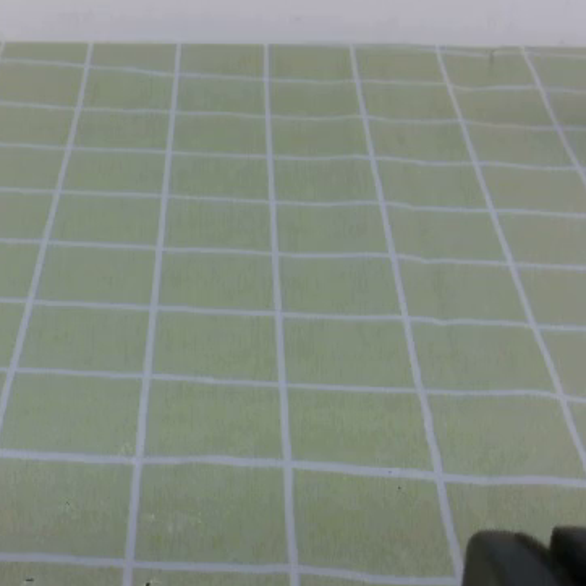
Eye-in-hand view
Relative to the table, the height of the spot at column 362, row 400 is 0 millimeters.
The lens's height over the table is 233 millimeters.
